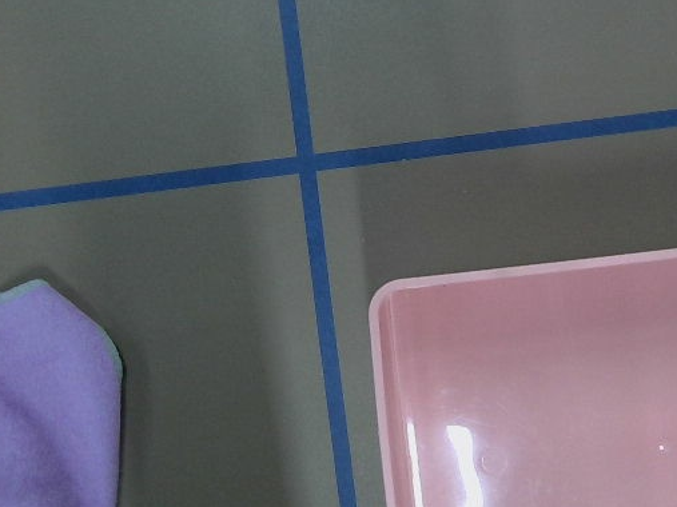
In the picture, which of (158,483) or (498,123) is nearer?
(498,123)

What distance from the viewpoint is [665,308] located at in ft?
1.143

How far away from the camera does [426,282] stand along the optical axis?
264 millimetres

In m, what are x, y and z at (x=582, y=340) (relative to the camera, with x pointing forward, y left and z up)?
(0.352, -0.142, -0.051)

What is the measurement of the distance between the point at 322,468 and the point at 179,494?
87 mm

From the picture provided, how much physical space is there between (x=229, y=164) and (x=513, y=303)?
184 millimetres

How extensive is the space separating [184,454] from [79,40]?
25.1 cm

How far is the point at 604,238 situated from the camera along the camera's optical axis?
0.352 m

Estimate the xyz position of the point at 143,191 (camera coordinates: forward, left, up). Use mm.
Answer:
(368, 114, 37)

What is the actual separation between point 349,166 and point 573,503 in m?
0.236

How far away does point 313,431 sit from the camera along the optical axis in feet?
1.207

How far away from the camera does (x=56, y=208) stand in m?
0.372

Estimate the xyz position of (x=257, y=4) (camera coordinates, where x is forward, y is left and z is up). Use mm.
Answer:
(359, 47, 145)

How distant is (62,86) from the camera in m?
0.368

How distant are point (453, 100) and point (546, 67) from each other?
2.26 inches

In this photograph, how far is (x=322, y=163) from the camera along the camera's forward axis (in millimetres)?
361

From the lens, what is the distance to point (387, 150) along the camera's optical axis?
358 millimetres

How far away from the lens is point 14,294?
367mm

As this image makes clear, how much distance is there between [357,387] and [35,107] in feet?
0.822
